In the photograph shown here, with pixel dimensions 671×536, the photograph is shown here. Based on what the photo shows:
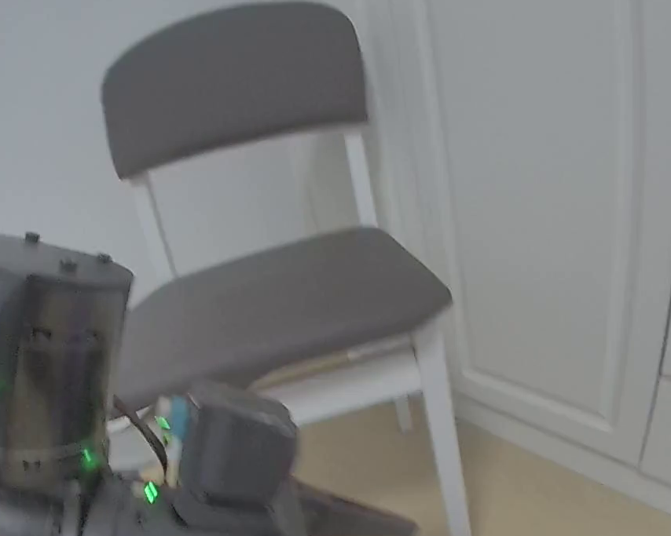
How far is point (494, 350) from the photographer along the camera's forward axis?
0.63 m

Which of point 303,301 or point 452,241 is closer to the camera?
point 303,301

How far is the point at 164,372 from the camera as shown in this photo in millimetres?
319

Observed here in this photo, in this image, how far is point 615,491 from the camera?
1.599ft

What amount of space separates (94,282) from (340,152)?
72.2 centimetres

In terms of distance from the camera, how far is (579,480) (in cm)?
53.7

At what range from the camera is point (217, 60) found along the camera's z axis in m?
0.60

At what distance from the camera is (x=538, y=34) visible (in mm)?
423

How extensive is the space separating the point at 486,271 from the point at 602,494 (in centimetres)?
42.3

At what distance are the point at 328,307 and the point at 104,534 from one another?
25.5 cm

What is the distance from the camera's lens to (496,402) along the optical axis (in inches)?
26.16

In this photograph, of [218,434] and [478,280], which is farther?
[478,280]

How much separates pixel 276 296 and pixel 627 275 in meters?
0.39

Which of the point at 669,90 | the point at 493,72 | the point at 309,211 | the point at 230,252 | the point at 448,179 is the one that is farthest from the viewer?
the point at 230,252

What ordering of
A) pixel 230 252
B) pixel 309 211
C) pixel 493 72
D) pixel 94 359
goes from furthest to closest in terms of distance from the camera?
pixel 230 252 → pixel 309 211 → pixel 493 72 → pixel 94 359

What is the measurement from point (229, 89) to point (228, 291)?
314 mm

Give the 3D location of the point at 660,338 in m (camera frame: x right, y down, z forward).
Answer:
(0.381, 0.062, 0.381)

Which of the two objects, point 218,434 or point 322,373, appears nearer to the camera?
point 218,434

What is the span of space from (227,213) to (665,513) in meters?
1.18

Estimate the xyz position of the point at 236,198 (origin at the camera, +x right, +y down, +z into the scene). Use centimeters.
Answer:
(-26.3, -18.8, 113.8)

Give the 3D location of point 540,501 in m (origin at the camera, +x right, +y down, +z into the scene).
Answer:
(0.326, 0.371, 0.528)

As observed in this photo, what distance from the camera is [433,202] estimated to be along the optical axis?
0.65 m

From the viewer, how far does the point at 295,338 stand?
317 mm
